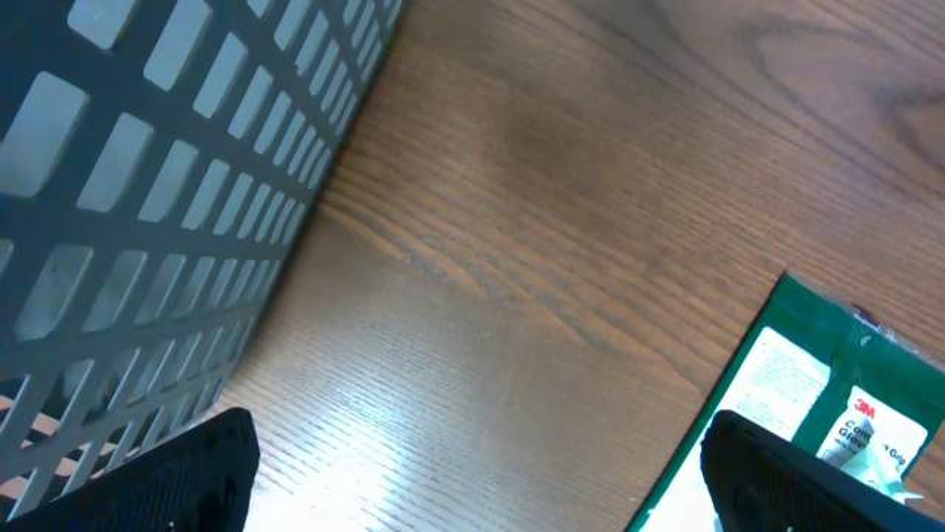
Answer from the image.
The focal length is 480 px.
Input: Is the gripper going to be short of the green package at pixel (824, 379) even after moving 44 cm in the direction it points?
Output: No
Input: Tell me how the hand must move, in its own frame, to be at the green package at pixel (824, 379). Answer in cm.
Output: The hand-frame displacement from the fingertips to the green package at pixel (824, 379) is 23.7 cm to the right, 13.8 cm down and 18.6 cm forward.
